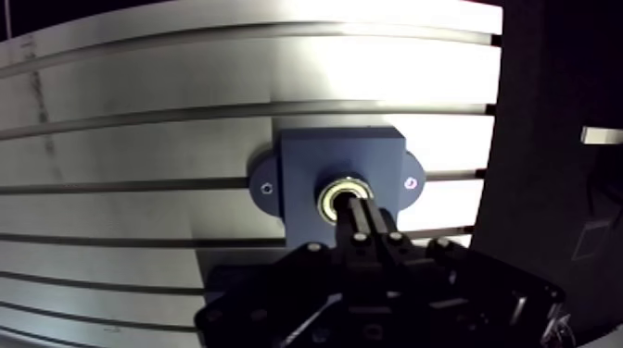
### What's the depth to the spot at [568, 269]? A rough figure will do. Reply in plain English.
About 1.58 meters from the camera.

### Depth estimate for the spot at [368, 103], please. A rough figure will do. Reply in plain English.
The spot at [368, 103] sits about 0.22 meters away.

### Is it the case that the spot at [298, 71] lies farther from the camera than the spot at [188, 251]? True or false?
false

### Relative to the spot at [42, 61], how far back does the spot at [572, 116] sit? A rough figure will do. Reply in plain English.
1.00 meters.

### I want to know how far the spot at [251, 49] is from the camera. A rough figure will do. Reply in plain English.
The spot at [251, 49] sits about 0.20 meters away.

### In three-dimensional space, how far apart are the spot at [188, 251] and the spot at [568, 269]? A rough figure will do. Reply in plain English.
I get 2.17 meters.

